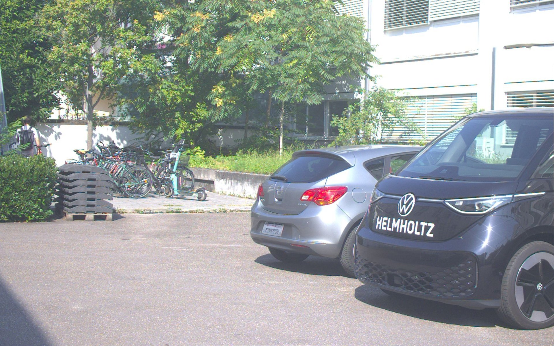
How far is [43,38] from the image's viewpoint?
29.2 meters

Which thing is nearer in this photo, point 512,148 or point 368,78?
point 512,148

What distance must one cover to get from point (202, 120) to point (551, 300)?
66.8ft

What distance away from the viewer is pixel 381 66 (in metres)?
28.2

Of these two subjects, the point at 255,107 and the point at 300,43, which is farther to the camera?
the point at 255,107

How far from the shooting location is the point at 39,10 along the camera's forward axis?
29983 millimetres

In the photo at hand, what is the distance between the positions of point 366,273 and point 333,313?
476mm

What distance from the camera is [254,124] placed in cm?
2989

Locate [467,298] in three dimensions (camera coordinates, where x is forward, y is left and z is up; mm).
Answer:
(7994, -1557, -1035)

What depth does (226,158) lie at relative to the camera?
26647mm

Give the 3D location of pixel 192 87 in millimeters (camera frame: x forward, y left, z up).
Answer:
(26309, 2196, 2165)

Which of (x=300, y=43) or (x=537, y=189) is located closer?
(x=537, y=189)

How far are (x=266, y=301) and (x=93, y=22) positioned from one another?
1712 cm

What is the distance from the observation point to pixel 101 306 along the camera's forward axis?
8.66 meters

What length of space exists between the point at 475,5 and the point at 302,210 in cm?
1497

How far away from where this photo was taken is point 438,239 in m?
8.28

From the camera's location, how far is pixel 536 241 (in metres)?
8.25

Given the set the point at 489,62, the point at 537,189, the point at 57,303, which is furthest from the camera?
the point at 489,62

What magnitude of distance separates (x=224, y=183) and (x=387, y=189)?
15667mm

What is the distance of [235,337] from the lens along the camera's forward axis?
7.55 meters

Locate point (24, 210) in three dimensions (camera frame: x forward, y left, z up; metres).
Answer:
(16.59, 4.20, -0.68)

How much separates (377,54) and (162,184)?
6.50 meters

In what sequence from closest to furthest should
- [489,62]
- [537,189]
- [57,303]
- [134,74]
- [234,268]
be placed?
[537,189], [57,303], [234,268], [489,62], [134,74]
